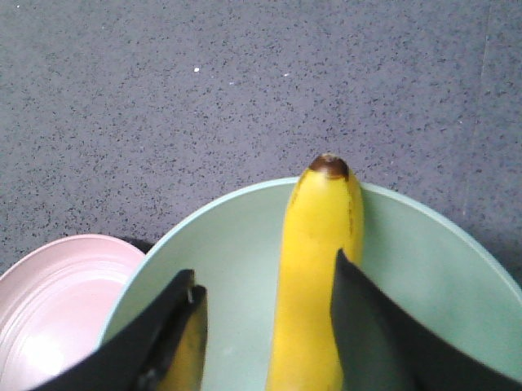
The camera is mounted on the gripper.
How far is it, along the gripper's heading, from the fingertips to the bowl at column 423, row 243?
7.2 cm
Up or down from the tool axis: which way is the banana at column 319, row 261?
down
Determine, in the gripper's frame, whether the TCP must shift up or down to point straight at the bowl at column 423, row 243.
down
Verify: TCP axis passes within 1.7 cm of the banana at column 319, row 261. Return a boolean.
false
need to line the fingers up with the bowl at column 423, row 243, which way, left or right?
right
